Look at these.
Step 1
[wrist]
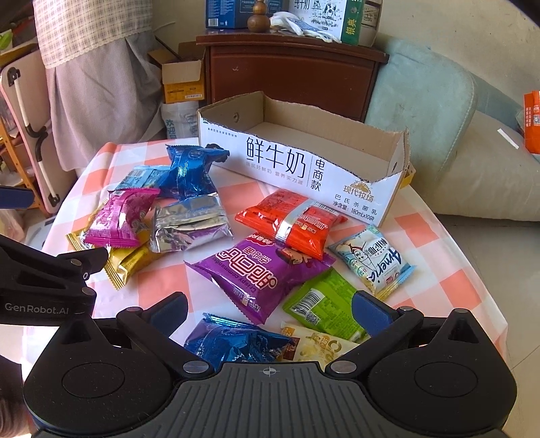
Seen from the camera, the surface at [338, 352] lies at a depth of eighteen centimetres.
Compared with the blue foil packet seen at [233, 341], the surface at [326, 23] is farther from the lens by thirty-three centimetres.
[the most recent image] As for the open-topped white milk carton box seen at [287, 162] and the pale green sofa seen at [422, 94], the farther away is the pale green sofa.
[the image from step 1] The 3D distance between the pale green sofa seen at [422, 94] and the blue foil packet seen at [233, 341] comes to fifty-seven centimetres.
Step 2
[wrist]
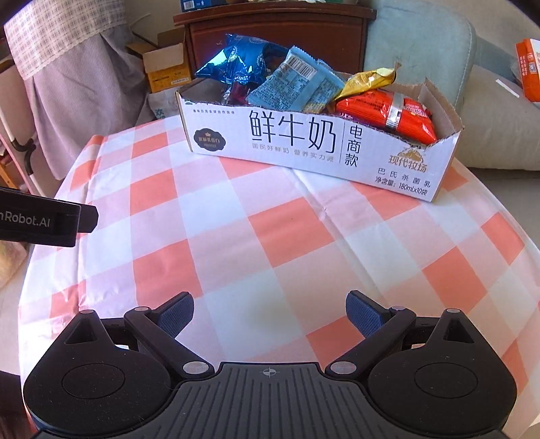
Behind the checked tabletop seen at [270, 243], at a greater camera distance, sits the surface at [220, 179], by five centimetres.
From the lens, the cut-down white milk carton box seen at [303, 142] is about twenty-two centimetres away.
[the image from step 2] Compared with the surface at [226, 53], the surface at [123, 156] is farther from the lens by eight centimetres.
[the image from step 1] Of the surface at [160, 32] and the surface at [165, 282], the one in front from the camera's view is the surface at [165, 282].
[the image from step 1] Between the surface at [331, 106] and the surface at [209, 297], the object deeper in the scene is the surface at [331, 106].
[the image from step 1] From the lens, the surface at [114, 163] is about thirty-six centimetres away.
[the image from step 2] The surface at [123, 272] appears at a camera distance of nineteen centimetres.
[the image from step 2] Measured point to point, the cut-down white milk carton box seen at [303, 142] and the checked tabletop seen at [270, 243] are ten centimetres apart.
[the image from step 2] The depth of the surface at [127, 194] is twenty-five centimetres.
